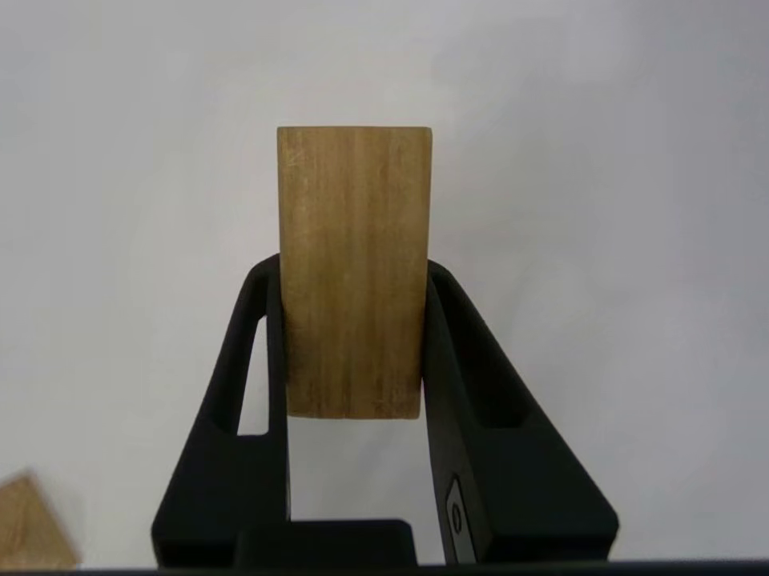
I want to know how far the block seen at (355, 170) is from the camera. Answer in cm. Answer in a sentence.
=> The z-distance from the camera to the block seen at (355, 170) is 9.9 cm.
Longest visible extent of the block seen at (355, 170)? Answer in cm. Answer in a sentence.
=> The longest visible dimension of the block seen at (355, 170) is 6.0 cm.
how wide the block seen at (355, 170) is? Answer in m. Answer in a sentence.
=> Edge to edge, the block seen at (355, 170) spans 0.029 m.
